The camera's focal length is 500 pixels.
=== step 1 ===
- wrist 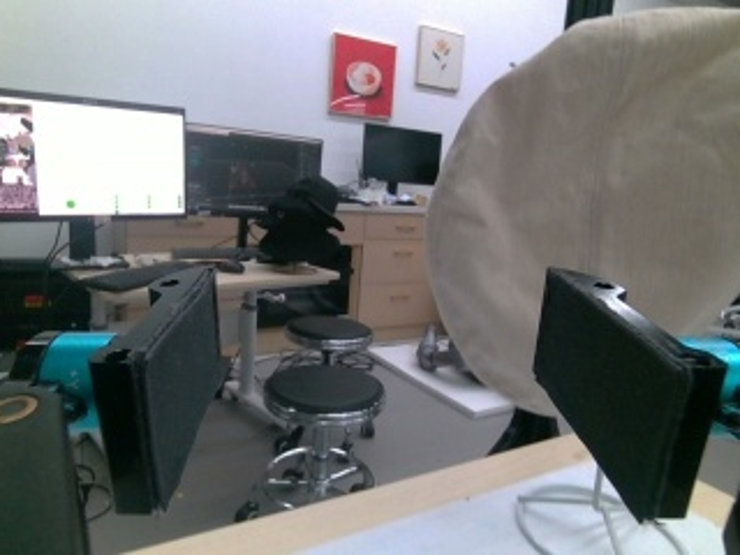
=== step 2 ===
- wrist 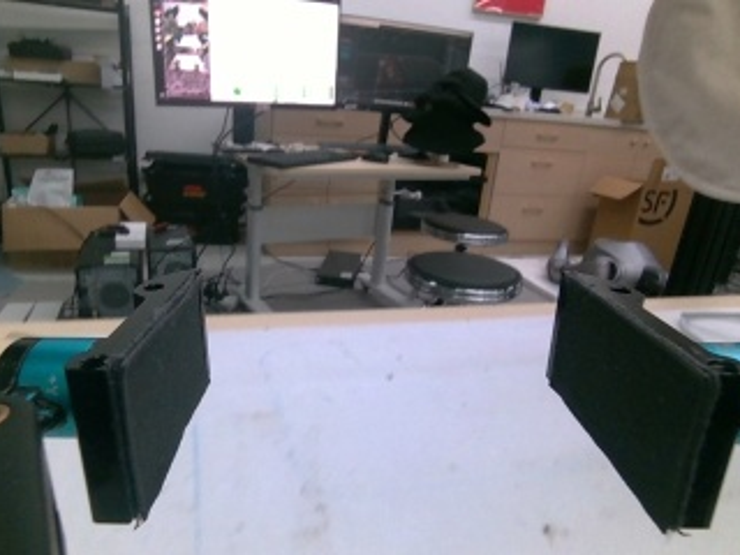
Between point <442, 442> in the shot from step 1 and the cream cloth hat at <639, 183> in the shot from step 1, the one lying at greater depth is point <442, 442> in the shot from step 1.
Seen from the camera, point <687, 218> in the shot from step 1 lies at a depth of 29 cm.
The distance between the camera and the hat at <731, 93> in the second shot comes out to 38 cm.
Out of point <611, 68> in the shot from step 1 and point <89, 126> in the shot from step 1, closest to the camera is point <611, 68> in the shot from step 1.
